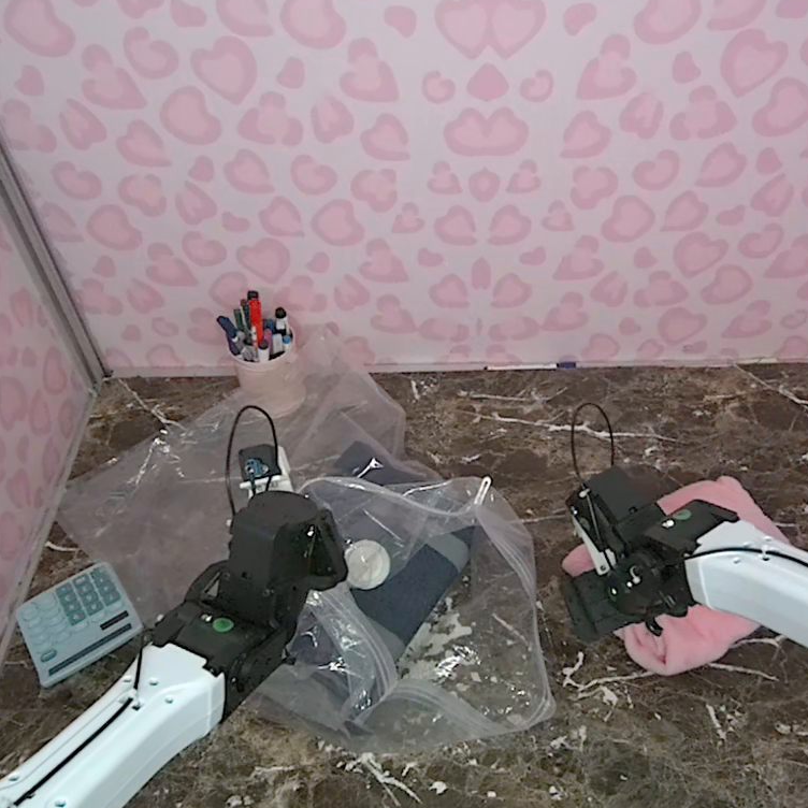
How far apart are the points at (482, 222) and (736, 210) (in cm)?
33.7
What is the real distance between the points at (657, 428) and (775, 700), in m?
0.406
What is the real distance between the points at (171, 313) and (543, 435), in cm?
57.8
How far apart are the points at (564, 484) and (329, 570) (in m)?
0.440
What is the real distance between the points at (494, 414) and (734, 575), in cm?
61.2
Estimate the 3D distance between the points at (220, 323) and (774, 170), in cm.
73.7
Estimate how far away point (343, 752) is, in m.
0.868
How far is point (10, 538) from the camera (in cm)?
105.8
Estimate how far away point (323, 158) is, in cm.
101.1
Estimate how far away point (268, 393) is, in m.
1.162
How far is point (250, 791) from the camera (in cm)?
84.5
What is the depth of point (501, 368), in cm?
124.8
